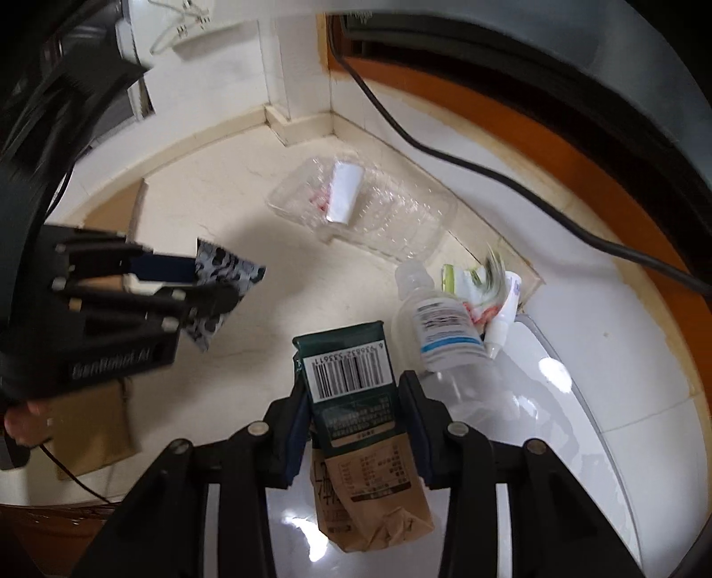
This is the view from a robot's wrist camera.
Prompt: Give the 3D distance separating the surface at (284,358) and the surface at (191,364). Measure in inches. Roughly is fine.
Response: 3

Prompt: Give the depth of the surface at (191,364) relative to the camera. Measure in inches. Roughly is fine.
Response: 7

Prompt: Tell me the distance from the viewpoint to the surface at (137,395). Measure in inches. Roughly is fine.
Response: 7

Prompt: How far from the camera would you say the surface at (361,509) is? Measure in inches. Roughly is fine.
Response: 3

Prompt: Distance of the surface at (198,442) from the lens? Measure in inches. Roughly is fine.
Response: 6

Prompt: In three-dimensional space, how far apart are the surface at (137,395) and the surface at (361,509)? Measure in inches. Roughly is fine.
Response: 8

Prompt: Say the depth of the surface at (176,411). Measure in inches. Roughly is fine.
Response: 7

